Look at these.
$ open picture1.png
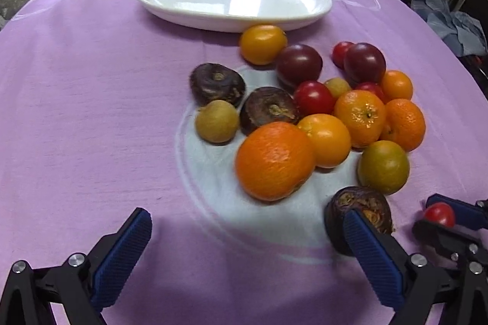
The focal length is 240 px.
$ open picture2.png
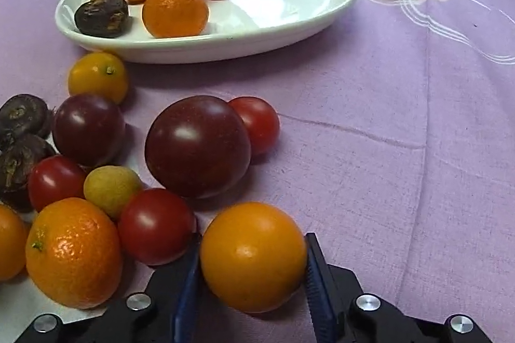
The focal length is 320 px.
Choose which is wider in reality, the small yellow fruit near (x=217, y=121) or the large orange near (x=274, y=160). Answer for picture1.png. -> The large orange
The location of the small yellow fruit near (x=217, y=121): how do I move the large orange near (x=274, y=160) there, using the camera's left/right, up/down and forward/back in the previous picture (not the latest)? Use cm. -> 3.2cm left, 2.2cm up, 2.9cm forward
